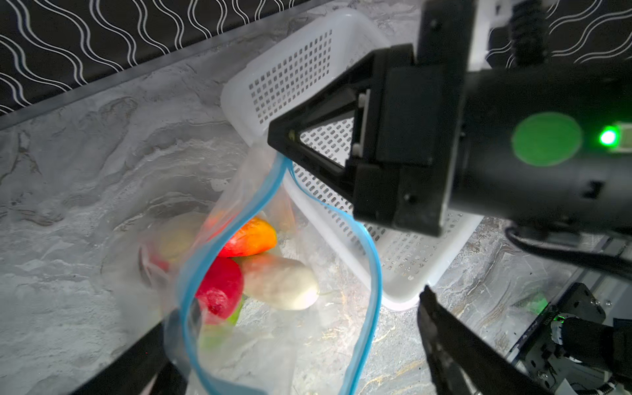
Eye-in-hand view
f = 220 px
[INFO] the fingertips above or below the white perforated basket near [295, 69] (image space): below
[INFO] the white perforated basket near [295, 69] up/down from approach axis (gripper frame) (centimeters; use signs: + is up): +8.4
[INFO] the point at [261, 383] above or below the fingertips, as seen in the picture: below
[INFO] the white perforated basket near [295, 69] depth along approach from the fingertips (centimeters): 32.3
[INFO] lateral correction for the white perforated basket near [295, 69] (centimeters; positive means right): -1.9
